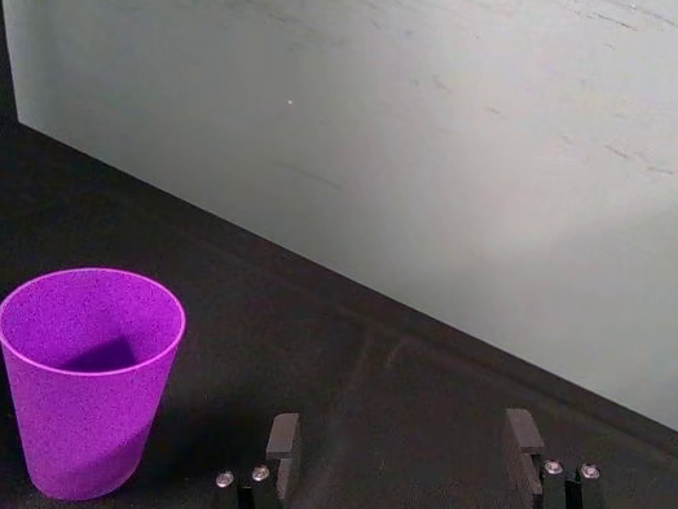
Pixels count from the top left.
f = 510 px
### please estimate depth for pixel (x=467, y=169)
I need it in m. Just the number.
0.660

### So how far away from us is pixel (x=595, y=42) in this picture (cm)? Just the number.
55.0

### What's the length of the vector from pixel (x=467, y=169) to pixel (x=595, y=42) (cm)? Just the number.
20.7

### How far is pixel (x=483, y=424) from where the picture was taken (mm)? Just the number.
329

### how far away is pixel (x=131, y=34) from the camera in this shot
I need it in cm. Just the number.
76.7

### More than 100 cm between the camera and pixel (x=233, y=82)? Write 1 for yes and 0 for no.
0

